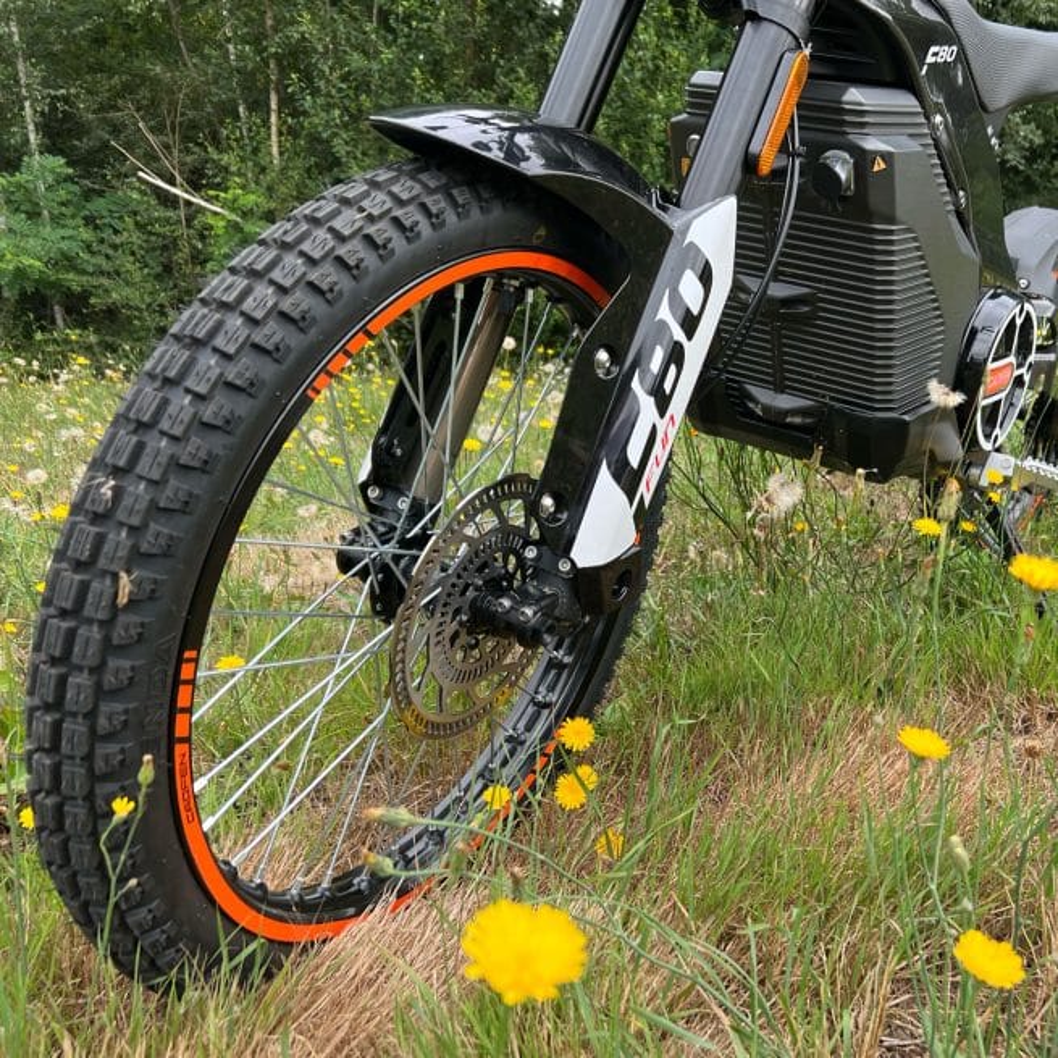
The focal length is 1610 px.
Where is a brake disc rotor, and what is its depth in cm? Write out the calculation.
Location: (445, 621)
Edges: (428, 737), (503, 478)
Apparent span = √((503 − 428)² + (737 − 478)²) = 270 px
Physical span ≈ 21.0 cm
Distance = focal length × physical span ÷ apparent span = 1610 × 21.0 ÷ 270 = 125.2 cm
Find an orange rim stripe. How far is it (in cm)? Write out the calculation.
Location: (193, 658)
Edges: (226, 915), (483, 256)
Apparent span = √((483 − 226)² + (915 − 256)²) = 707 px
Physical span ≈ 49.5 cm
Distance = focal length × physical span ÷ apparent span = 1610 × 49.5 ÷ 707 = 112.7 cm
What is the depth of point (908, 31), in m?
1.417
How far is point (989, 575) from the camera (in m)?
1.702
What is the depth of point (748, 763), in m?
1.387
